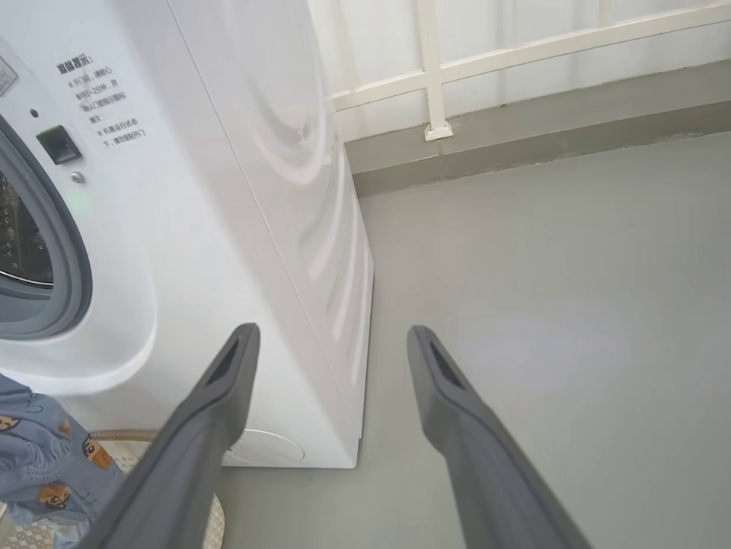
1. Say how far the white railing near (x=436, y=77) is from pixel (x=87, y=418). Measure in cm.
96.0cm.
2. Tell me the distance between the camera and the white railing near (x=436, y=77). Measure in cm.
91.6cm.
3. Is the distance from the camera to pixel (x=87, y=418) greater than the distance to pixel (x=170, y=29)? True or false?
True.
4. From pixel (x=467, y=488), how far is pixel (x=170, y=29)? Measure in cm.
24.4cm.
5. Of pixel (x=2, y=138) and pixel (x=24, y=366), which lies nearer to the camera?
Pixel (x=2, y=138).
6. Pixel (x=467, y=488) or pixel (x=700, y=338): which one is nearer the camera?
Pixel (x=467, y=488).
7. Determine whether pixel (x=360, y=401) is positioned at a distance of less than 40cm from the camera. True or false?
False.
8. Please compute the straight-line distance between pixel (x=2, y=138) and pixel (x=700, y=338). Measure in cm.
73.3cm.
